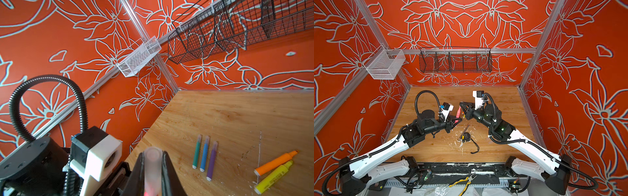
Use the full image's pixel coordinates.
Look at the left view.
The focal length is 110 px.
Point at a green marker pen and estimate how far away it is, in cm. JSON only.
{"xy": [196, 152], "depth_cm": 44.6}
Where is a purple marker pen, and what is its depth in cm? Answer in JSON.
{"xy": [211, 161], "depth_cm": 39.4}
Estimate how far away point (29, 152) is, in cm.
14.7
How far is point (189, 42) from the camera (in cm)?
58.0
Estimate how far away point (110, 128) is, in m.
0.671
